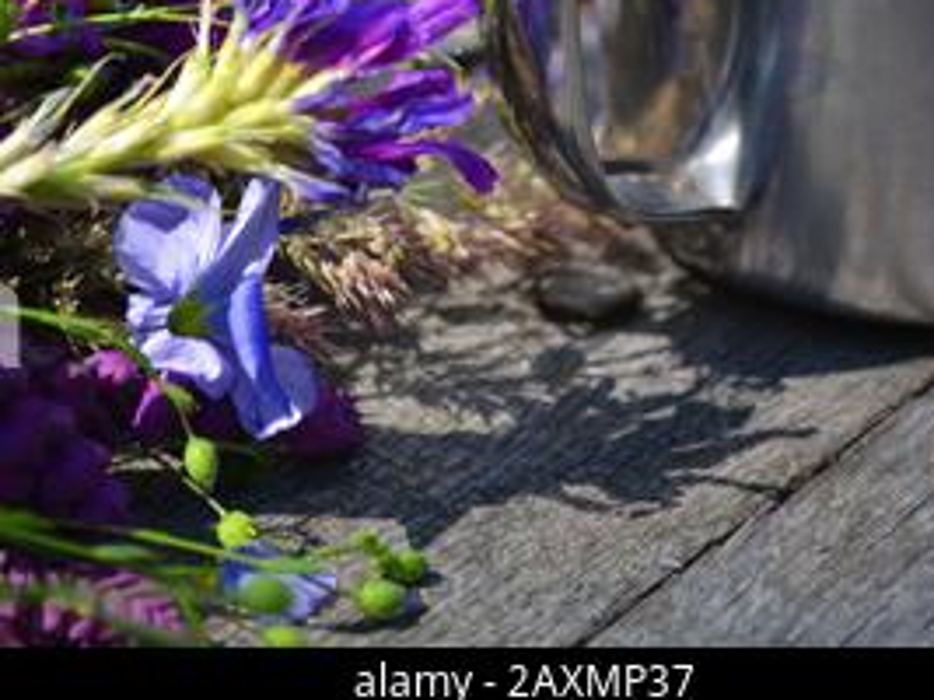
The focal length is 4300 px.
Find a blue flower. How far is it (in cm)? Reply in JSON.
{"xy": [211, 299], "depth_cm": 49.5}
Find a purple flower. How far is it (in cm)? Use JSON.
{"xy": [369, 54], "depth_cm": 50.6}
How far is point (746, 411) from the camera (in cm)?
52.9
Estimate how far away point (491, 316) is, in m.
0.553
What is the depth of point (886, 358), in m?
0.541
